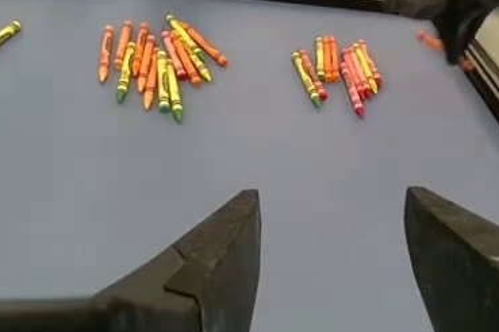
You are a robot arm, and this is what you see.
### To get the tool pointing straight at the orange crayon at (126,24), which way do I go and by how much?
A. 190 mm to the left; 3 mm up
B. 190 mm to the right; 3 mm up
A

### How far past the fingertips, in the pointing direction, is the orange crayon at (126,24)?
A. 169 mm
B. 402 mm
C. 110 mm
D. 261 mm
B

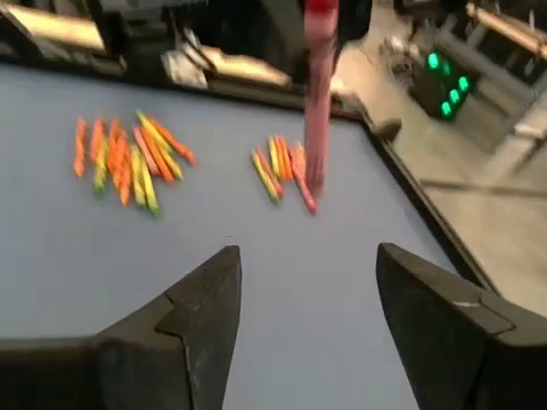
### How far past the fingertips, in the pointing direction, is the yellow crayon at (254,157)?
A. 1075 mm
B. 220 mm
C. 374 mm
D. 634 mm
C

